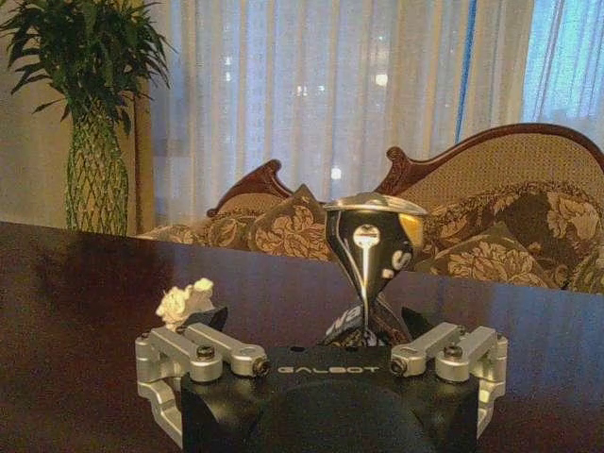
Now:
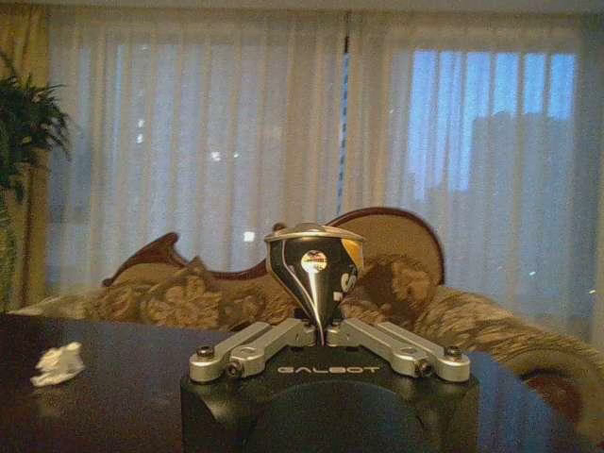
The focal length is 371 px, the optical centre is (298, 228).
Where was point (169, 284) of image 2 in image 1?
[275, 214]
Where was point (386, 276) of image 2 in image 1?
[538, 208]
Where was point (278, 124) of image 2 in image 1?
[388, 30]
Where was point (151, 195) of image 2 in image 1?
[248, 123]
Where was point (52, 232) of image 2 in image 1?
[158, 164]
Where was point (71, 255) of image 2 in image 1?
[176, 186]
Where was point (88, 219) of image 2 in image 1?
[189, 150]
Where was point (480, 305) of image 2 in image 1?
out of view
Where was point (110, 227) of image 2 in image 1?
[210, 158]
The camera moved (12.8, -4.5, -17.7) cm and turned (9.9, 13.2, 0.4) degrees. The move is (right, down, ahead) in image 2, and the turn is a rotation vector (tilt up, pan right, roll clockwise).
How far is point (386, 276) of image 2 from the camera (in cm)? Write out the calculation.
Match in image 1: (538, 208)
Lens distortion: small
With the camera's turn undone = (538, 208) rotated by (-9.9, -13.2, -0.4) degrees = (432, 270)
Parallax in x = 432 - 386 = 46 px
Pixels from centre = 432 - 298 = 134 px
Depth = (focal length × move right - pixels from centre × move ahead) / parallax = (371 × 12.8 - 134 × (-17.7)) / 46 = (4748.8 - (-2371.8)) / 46 = 7120.6 / 46 = 154.8 cm
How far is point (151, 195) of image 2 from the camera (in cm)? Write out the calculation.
Match in image 1: (248, 123)
Lens distortion: small
With the camera's turn undone = (248, 123) rotated by (-9.9, -13.2, -0.4) degrees = (159, 186)
Parallax in y = 186 - 195 = -9 px, too small to triangulate
Depth ≈ 255.4 cm
